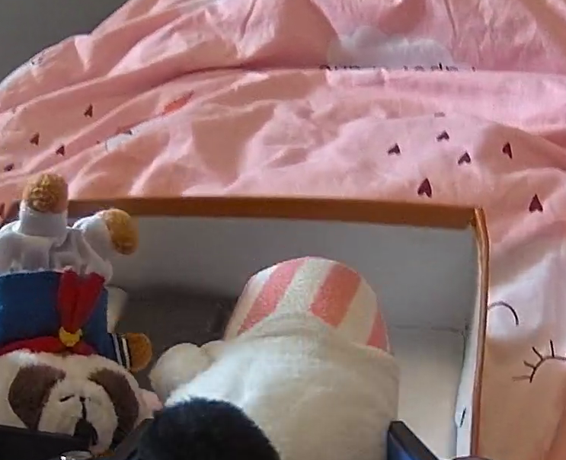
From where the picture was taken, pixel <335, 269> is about 16.9 centimetres away.
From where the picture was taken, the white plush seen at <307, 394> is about 12.6 centimetres away.
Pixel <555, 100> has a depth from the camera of 43.9 centimetres.
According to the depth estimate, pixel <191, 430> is 10.8 centimetres from the camera.
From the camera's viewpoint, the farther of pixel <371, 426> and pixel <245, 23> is pixel <245, 23>.
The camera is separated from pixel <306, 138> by 48.4 centimetres.
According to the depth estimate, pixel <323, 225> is 31.0 centimetres from the camera.
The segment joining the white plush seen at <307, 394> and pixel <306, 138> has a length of 37.6 centimetres.
